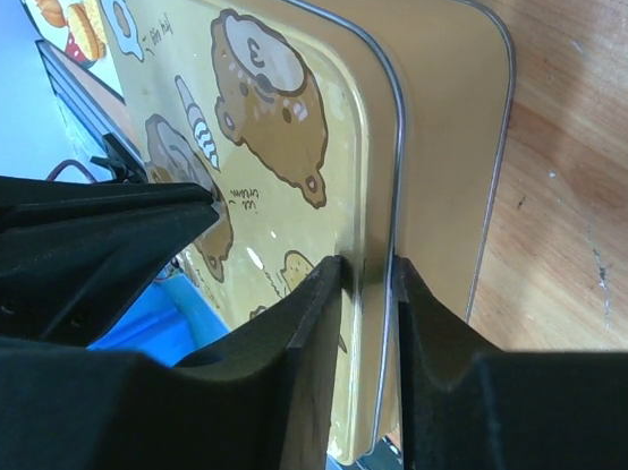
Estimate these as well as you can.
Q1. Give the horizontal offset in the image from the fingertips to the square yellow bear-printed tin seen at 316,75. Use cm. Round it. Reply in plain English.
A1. With respect to the gripper tips, the lateral displacement of the square yellow bear-printed tin seen at 316,75 is 1cm left.

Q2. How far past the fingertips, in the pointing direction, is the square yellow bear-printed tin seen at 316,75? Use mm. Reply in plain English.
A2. The axial distance from the jaws to the square yellow bear-printed tin seen at 316,75 is 20mm.

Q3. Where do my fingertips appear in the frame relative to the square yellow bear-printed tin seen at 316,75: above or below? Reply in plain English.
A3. The fingertips appear below the square yellow bear-printed tin seen at 316,75 in the frame.

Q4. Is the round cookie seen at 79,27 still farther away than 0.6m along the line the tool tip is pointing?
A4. no

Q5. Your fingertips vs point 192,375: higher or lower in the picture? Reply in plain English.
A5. In the picture, the fingertips appear higher than point 192,375.

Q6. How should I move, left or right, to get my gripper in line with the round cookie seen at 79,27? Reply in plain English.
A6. To bring the tool in line with the round cookie seen at 79,27, nudge it left.

